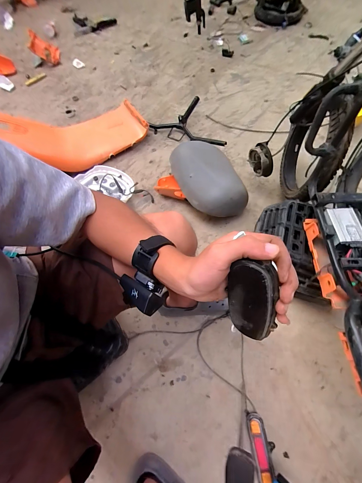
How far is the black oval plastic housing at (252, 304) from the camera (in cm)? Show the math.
Endpoints: (256, 260), (250, 338)
Actual size ≈ 9.0 cm
Apparent size = √((256 − 250)² + (338 − 260)²) = 78 px
Focal length ≈ 220 px
Depth = focal length × actual size / apparent size = 220 × 9.0 / 78 = 25.4 cm
